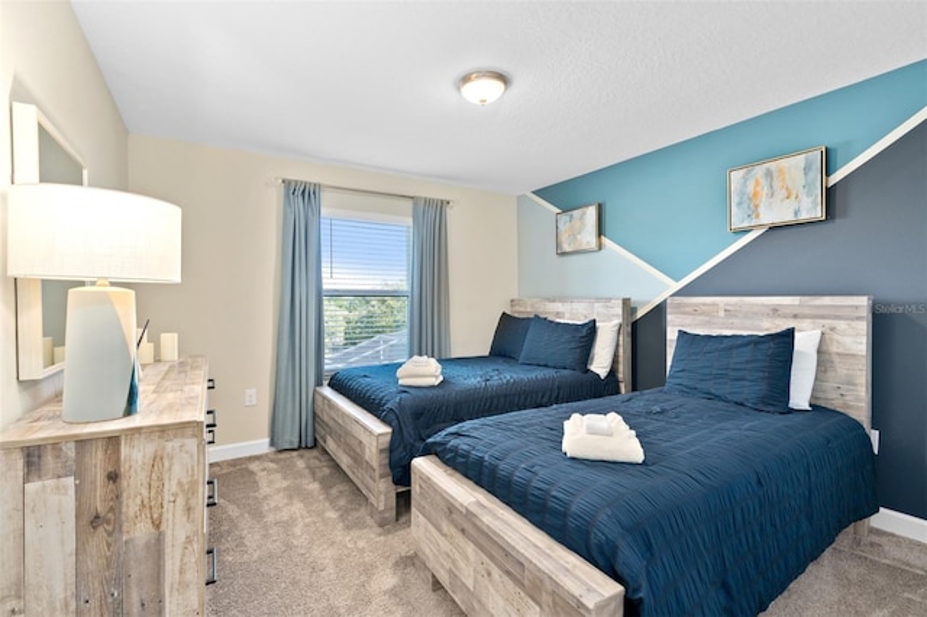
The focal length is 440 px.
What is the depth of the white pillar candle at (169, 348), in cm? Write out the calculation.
Opposite edges: (169, 332), (169, 361)
Physical size ~ 16.9 cm
Size in pixels = 361 - 332 = 29 px
Distance = focal length * physical size / size in pixels = 440 * 16.9 / 29 = 256.4 cm
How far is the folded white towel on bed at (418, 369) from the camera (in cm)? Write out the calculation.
Opposite edges: (396, 372), (441, 370)
Physical size ~ 28.9 cm
Size in pixels = sqrt((441 - 396)**2 + (372 - 370)**2) = 45 px
Distance = focal length * physical size / size in pixels = 440 * 28.9 / 45 = 282.6 cm
